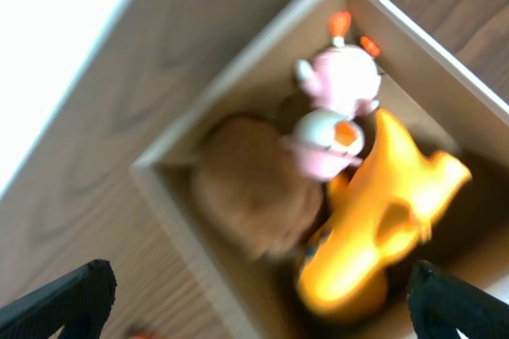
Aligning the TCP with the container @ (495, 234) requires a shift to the right.
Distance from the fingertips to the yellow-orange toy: 0.128 m.
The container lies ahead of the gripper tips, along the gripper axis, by 0.098 m.
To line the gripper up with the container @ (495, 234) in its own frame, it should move 0.165 m right and 0.061 m down.
